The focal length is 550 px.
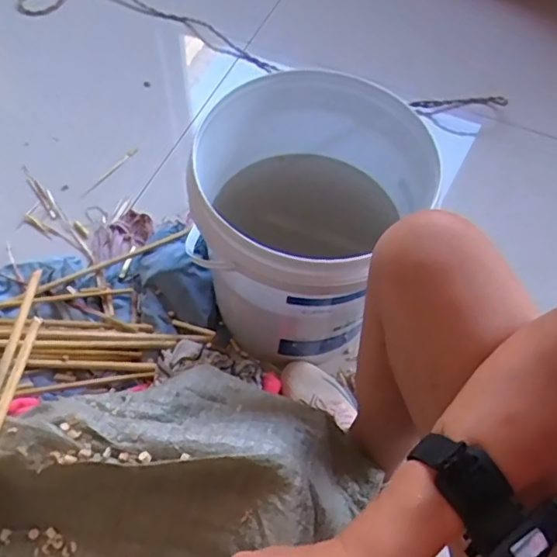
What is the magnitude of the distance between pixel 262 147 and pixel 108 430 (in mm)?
461

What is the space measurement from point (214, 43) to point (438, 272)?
1.063m

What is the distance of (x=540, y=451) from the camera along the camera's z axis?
1.093ft

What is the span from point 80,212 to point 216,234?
0.502 metres

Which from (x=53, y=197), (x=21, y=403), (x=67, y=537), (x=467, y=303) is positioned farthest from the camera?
(x=53, y=197)

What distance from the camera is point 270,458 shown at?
503 mm

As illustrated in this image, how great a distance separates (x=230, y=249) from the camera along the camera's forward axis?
1.966ft

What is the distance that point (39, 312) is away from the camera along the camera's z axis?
0.886m

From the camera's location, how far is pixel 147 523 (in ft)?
1.685

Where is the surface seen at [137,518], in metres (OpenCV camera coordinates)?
(-0.131, 0.223, 0.513)

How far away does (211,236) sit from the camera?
2.035 feet

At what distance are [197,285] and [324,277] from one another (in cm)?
31.6

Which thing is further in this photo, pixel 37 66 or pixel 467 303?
pixel 37 66

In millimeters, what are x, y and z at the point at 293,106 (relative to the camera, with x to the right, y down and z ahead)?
(20, -233, 746)

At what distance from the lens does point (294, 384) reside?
81.8 centimetres

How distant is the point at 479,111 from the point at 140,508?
1145mm

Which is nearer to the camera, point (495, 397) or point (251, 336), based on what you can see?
point (495, 397)

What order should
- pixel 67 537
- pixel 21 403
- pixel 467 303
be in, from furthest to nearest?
pixel 21 403
pixel 67 537
pixel 467 303

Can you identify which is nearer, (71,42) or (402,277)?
(402,277)

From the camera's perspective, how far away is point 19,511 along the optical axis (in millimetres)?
529

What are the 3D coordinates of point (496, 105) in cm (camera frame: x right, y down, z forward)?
(49.5, -39.1, 124.9)

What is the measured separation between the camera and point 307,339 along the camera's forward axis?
75.7 centimetres

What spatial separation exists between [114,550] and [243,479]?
0.147 metres
